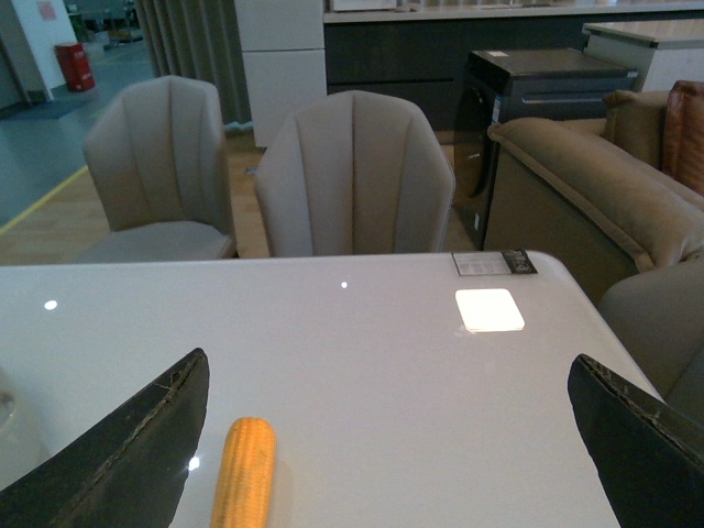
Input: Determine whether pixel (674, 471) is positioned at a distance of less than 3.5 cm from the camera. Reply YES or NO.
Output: NO
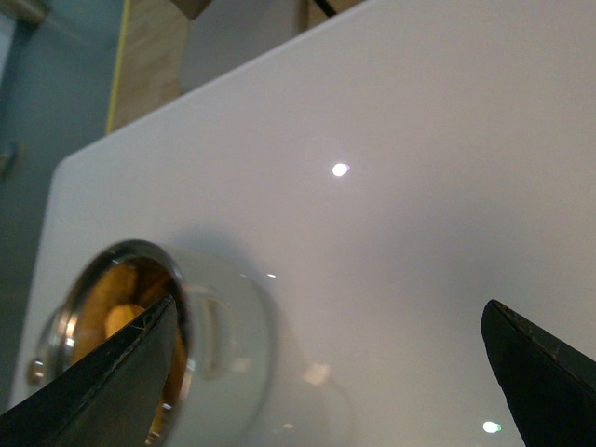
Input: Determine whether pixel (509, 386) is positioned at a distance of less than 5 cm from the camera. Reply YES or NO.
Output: NO
